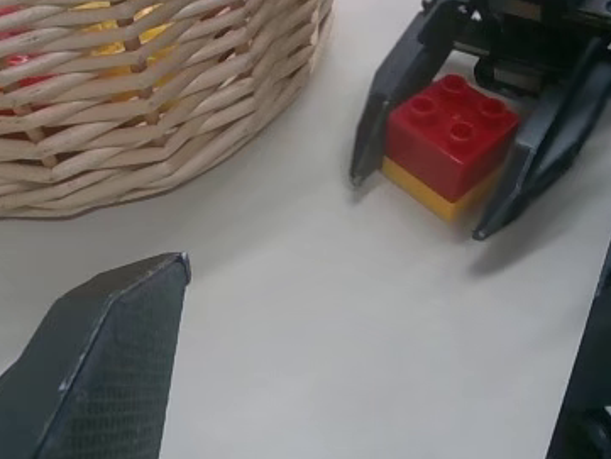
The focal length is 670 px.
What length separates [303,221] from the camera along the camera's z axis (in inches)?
8.65

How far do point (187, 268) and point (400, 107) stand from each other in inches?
5.54

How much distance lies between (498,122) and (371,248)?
0.058 m

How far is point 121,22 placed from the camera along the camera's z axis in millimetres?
183

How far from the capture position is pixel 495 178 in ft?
0.744

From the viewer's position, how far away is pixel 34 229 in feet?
0.717

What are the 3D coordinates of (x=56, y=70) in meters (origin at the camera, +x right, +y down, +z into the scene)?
(-0.067, -0.043, 0.185)

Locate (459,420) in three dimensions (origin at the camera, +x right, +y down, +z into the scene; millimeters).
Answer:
(42, 52, 179)

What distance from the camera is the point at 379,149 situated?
229mm

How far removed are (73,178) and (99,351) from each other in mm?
160

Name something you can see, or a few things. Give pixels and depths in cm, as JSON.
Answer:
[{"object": "small red block", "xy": [452, 131], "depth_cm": 21.2}]

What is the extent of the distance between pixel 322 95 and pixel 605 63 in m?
0.101

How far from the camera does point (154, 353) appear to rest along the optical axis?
86 millimetres

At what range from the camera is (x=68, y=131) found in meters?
0.203

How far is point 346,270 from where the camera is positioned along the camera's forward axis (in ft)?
0.684
